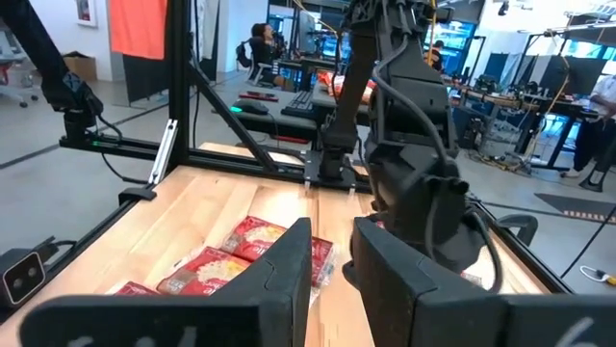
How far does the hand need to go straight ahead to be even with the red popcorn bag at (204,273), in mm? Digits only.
245
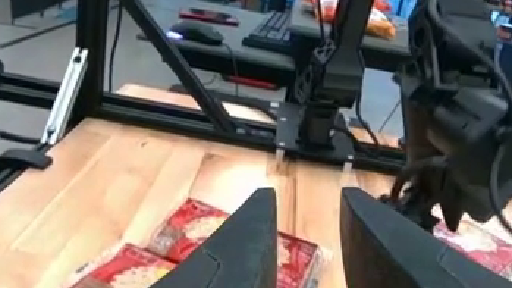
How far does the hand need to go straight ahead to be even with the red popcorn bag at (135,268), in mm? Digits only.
264
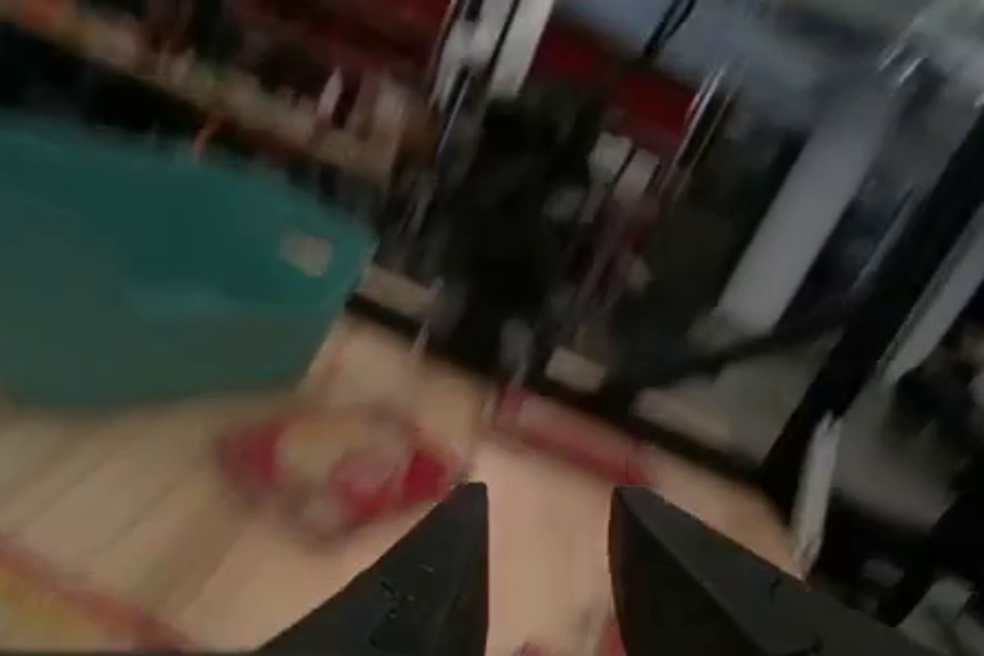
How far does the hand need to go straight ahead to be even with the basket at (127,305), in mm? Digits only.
280
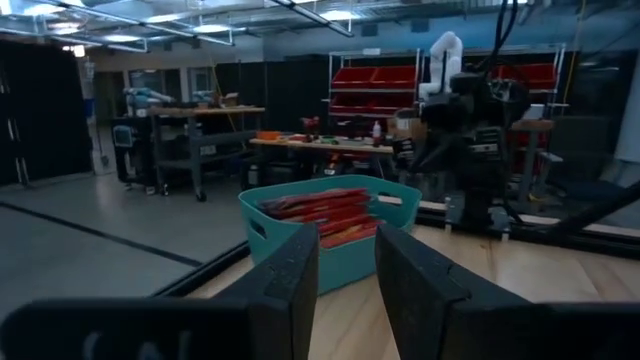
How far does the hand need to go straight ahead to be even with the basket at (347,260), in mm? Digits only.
293
